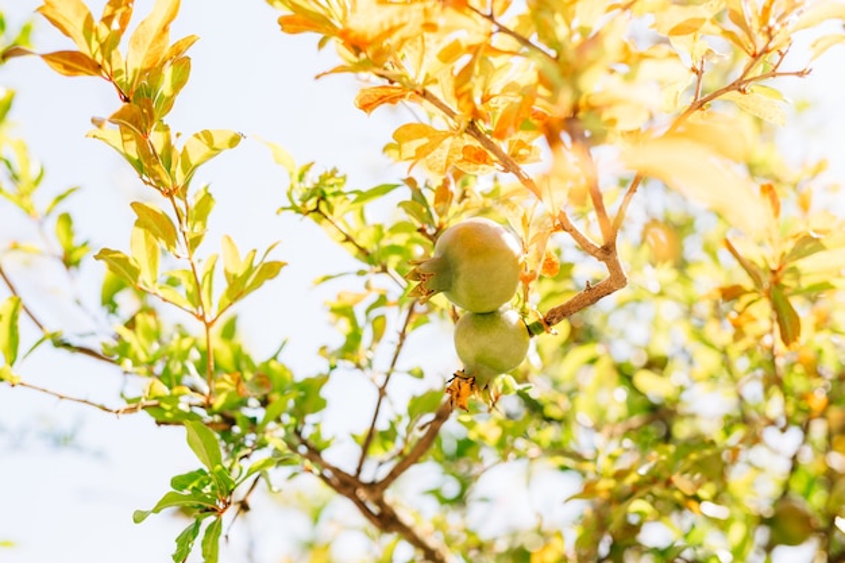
Operator: Which is the closer of the two, the thin twig @ column 384, row 390 or the green leaf @ column 177, row 502? Answer in a sentence.
Robot: The green leaf is closer to the camera.
Operator: Is the green pomegranate fruit @ column 471, row 266 or is the stem @ column 200, row 304 the farther one from the camera? Answer in a sentence.
Robot: The stem is farther.
Operator: Find the depth of point column 447, row 46. [inches] Answer in a sentence.
Robot: The camera is 24.7 in from point column 447, row 46.
Operator: Give me the range from the camera to point column 224, row 421. [inches] Tell me briefly.
Robot: Maybe 35.7 in.
Operator: Say whether point column 627, row 478 is located less than 20 in from the camera that shot this. (Y/N)
Robot: N.
